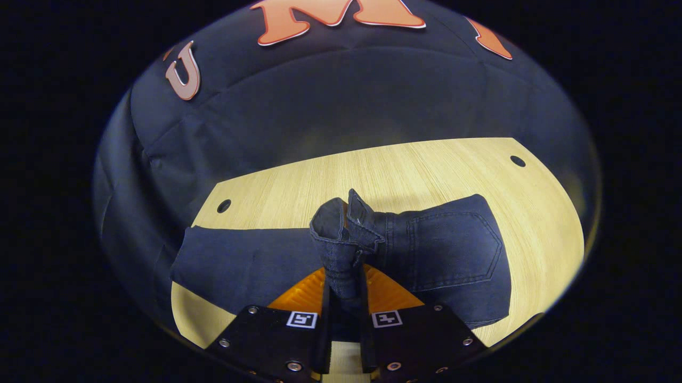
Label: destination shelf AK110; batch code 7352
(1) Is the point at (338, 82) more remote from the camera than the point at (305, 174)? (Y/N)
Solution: N
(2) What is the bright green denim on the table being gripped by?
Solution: The denim is dark, not bright green, and it is being gripped by a two-fingered gripper.
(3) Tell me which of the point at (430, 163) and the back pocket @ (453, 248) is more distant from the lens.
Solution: the point at (430, 163)
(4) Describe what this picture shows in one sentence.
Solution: A wide-angle view shows a two-fingered gripper holding a bunched part of some dark denim clothing on a light wood-look table, with a dark cloth backdrop and orange letters behind it.
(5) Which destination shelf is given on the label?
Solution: The destination shelf is AK110.
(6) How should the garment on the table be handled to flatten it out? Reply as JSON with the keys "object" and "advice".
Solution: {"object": "dark denim garment", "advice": "Hold the fabric by an edge, pull the bunched part out gently, then lay it down and smooth it flat."}
